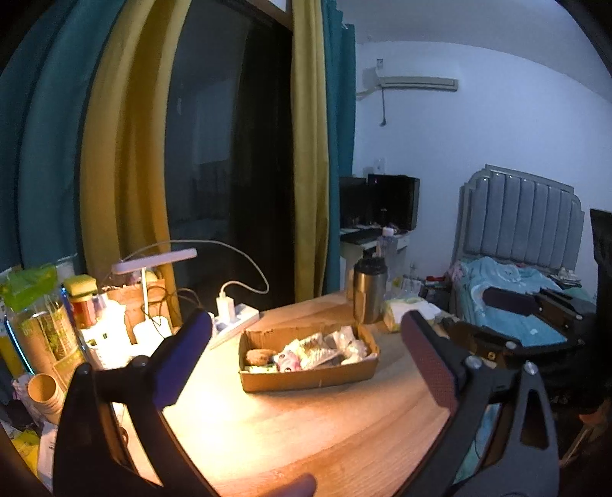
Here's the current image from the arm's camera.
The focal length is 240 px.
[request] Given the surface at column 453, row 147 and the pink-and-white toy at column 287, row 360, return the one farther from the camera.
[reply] surface at column 453, row 147
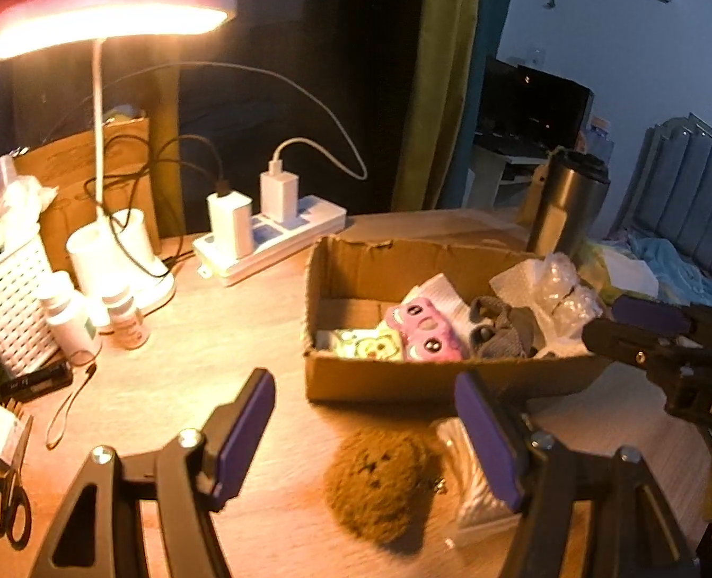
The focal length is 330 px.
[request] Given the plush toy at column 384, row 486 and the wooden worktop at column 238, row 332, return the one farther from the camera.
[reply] wooden worktop
